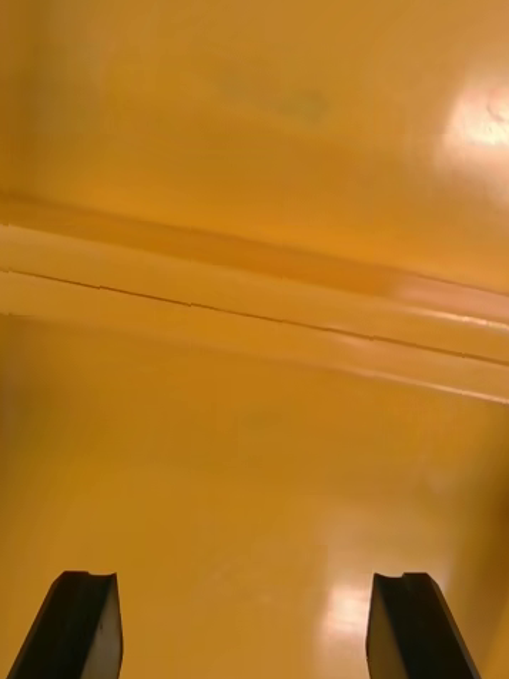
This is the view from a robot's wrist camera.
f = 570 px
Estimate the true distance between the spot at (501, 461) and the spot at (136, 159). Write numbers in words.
twenty-three centimetres
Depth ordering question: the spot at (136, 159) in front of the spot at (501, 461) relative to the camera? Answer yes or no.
yes
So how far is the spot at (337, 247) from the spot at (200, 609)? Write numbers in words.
twenty centimetres
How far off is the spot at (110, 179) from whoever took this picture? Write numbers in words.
twenty-five centimetres
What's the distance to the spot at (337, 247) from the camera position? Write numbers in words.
twenty-six centimetres
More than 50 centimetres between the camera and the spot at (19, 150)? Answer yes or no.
no
